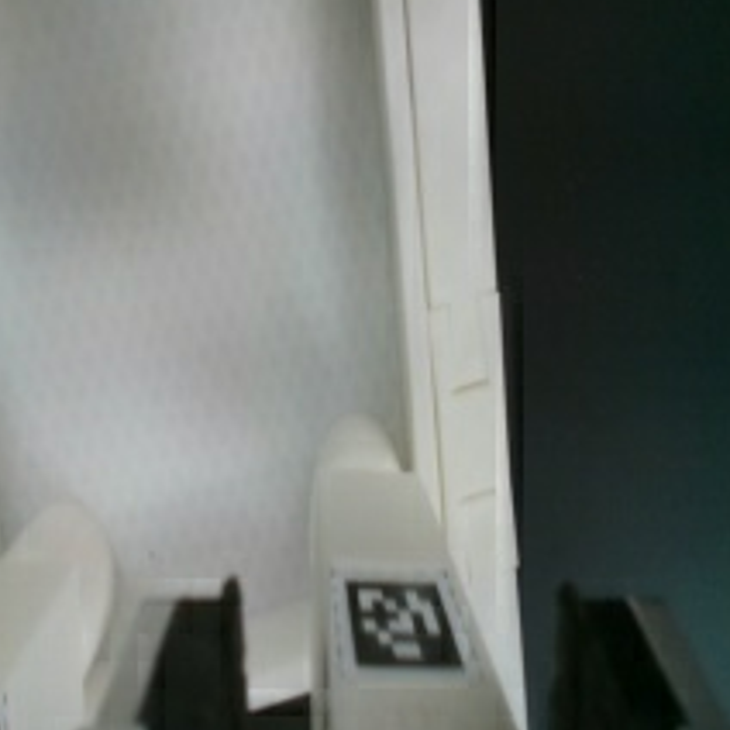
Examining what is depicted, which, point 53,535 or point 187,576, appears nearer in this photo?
point 53,535

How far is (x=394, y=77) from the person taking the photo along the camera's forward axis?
157 millimetres

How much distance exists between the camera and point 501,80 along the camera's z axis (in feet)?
0.610

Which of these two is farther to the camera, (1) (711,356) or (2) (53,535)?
(1) (711,356)

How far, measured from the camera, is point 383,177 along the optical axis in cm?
18.5

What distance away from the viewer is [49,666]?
0.147m

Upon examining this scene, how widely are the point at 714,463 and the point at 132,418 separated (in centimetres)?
21.6

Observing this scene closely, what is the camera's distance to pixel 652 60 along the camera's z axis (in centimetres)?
19.0

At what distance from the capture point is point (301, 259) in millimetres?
186

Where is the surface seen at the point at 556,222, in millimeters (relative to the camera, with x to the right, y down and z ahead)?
(68, -29, 194)

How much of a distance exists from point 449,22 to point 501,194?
1.84 inches

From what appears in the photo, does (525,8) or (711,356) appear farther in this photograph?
(711,356)

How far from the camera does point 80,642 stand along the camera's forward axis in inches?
6.56

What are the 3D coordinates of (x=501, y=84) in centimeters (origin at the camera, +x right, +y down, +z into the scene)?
(4.7, -5.4, 18.6)

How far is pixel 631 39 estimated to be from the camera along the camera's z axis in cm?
18.9

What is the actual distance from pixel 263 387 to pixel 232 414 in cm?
1.2

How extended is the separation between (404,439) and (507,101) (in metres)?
0.075

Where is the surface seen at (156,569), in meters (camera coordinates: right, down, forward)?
(-0.074, 0.041, 0.194)

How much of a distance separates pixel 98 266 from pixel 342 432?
0.087 metres

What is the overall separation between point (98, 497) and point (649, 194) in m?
0.203

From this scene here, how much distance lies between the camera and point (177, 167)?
179 millimetres
